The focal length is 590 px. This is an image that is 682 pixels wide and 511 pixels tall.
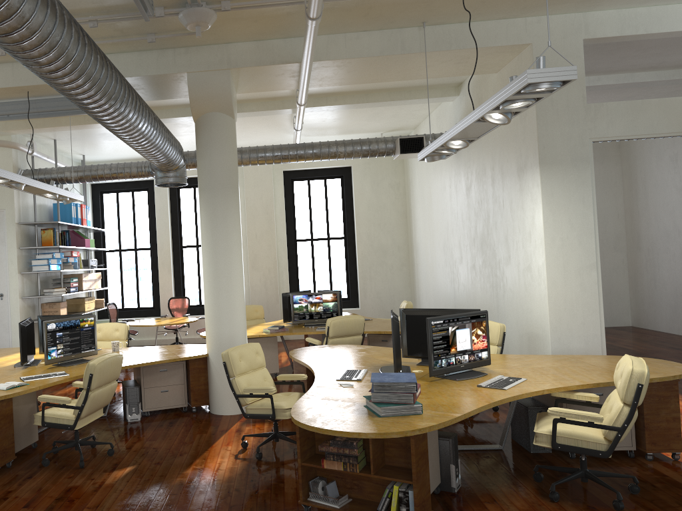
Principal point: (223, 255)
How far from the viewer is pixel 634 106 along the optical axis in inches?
256

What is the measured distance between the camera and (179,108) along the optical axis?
9.69 m

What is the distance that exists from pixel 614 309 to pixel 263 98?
9549mm

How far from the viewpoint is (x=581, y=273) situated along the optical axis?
6555 mm

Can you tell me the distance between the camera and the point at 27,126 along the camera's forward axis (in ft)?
32.7

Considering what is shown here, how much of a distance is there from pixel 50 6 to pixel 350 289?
36.2ft

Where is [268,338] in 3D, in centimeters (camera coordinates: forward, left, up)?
(935, -71, -131)

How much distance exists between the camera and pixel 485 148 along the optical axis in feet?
27.0

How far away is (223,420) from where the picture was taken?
695cm

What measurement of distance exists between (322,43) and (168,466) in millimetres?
4912

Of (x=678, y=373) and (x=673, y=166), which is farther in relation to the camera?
(x=673, y=166)

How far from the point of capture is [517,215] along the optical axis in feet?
23.9

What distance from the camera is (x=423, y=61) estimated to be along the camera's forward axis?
7.06 metres

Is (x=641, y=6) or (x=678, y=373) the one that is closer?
(x=678, y=373)

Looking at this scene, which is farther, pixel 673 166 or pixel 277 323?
pixel 673 166

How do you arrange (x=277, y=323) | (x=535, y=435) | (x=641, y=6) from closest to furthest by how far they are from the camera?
1. (x=535, y=435)
2. (x=641, y=6)
3. (x=277, y=323)

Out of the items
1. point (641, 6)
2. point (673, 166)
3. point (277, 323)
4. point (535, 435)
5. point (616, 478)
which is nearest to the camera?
point (535, 435)

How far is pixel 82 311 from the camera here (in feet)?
40.5

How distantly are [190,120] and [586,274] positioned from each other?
621 centimetres

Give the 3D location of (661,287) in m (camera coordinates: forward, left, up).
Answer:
(11.93, -8.85, -0.65)

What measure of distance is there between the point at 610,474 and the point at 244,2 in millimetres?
5096

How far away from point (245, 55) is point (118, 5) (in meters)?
1.71

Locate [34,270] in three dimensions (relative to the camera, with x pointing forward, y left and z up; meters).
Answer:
(10.78, 3.44, -0.27)
